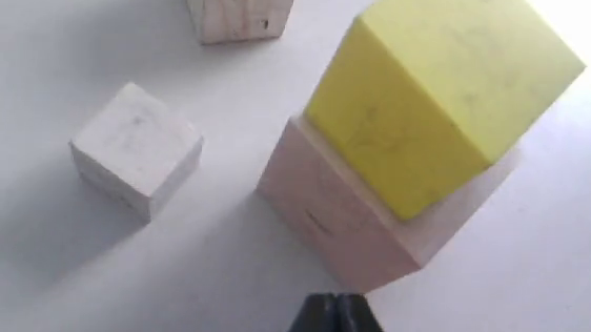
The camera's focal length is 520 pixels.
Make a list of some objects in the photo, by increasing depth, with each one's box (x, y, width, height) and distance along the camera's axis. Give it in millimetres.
1. white wooden block: [70, 84, 133, 137]; 222 mm
2. pink wooden block: [258, 117, 258, 176]; 225 mm

